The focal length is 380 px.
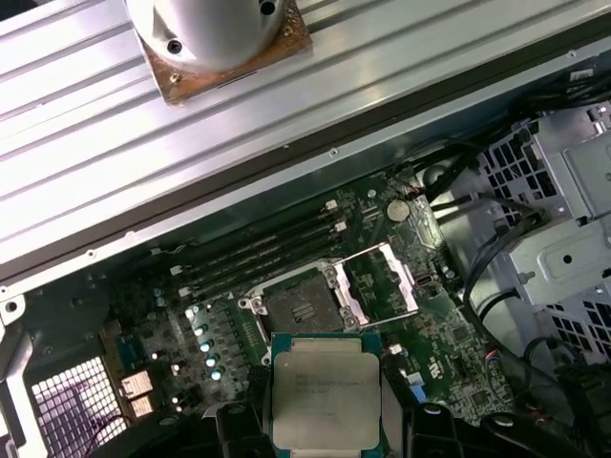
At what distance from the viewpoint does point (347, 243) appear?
1.125 ft

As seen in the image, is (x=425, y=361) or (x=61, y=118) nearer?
(x=425, y=361)

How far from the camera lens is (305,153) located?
197 millimetres

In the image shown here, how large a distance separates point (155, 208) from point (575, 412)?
1.074 ft

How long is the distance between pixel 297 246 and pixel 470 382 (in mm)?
195

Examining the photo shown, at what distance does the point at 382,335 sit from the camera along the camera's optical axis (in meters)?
0.33

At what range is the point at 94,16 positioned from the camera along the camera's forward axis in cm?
38.7

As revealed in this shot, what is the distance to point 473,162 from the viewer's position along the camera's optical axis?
0.36 metres

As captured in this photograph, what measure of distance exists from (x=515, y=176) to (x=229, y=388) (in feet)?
1.00

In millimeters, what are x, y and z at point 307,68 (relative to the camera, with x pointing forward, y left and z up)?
(378, -4, 165)

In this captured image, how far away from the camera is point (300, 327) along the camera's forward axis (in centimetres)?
33.5

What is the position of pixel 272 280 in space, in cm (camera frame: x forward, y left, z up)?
(34.1, 2.8, -4.2)

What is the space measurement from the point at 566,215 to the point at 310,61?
0.27 m

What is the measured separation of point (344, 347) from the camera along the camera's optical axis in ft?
0.51

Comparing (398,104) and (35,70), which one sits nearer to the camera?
(398,104)

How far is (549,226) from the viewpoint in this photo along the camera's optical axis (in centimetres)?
26.3

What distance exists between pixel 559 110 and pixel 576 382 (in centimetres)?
19.3

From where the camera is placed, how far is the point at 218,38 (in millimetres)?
327

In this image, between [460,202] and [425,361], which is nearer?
[425,361]

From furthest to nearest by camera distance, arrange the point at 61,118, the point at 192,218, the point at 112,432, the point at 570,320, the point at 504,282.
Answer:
the point at 61,118, the point at 504,282, the point at 570,320, the point at 112,432, the point at 192,218

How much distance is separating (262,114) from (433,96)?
214 mm

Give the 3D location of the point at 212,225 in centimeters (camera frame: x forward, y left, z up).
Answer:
(30.6, 7.4, 0.6)

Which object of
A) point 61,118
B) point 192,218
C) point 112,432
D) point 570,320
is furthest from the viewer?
point 61,118
